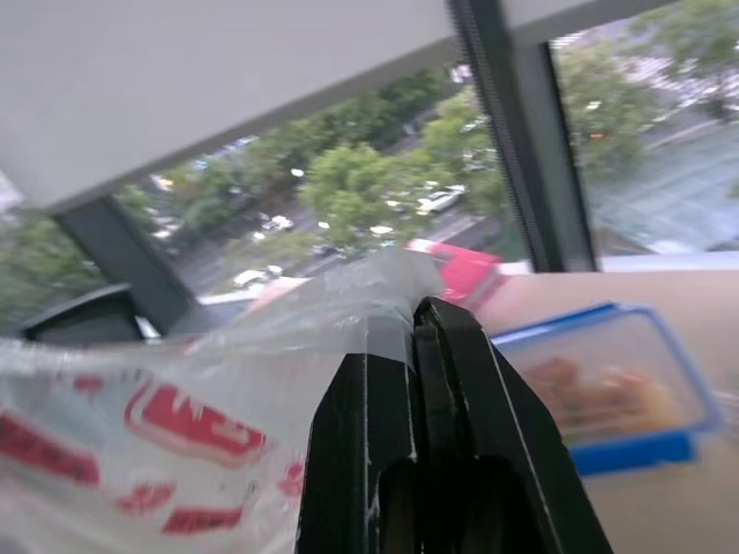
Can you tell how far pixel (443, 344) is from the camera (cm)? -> Depth: 7.7 cm.
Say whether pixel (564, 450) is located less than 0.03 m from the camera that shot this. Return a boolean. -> False
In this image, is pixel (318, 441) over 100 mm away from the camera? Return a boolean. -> False
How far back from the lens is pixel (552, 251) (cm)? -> Maybe 74.2 cm.
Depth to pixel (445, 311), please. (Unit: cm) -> 8.8 cm, roughly.
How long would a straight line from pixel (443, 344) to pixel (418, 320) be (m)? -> ~0.018 m
